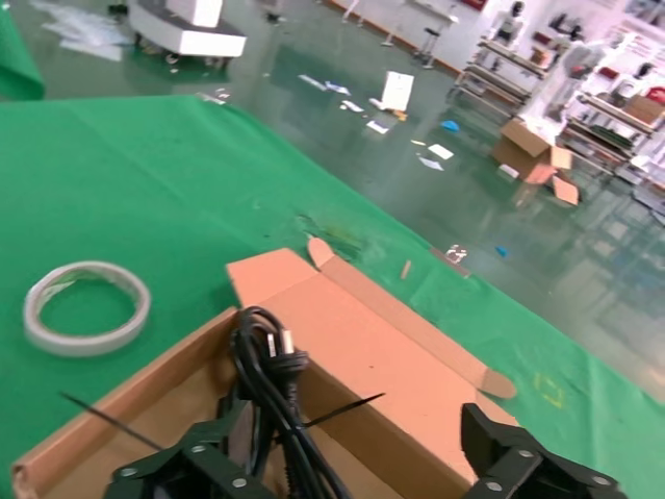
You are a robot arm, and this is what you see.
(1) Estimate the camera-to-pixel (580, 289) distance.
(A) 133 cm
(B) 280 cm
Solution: (B)
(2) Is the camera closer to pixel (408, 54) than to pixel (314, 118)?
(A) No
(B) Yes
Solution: (A)
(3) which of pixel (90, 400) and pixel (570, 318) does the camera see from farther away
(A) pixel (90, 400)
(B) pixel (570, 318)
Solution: (B)
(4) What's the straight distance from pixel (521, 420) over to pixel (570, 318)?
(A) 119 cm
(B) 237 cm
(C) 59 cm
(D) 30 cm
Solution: (B)
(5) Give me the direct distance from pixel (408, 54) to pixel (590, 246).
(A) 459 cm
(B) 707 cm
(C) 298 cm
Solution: (A)
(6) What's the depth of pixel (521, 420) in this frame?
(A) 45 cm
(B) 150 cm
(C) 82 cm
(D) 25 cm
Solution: (A)
